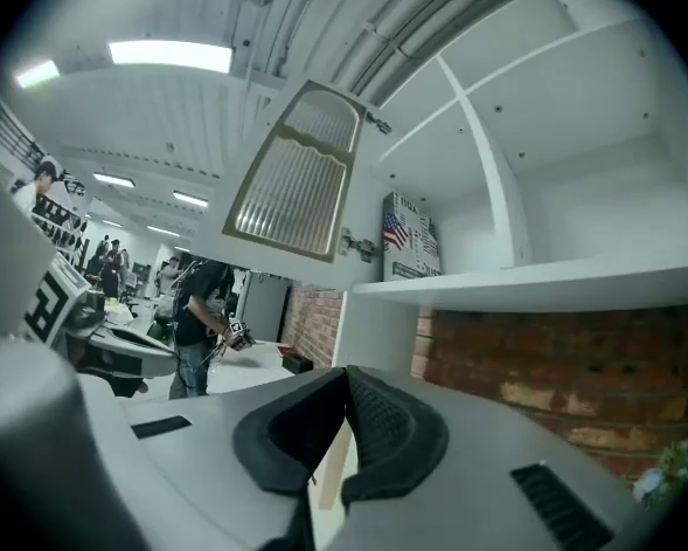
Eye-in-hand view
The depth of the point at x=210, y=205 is 26 cm.
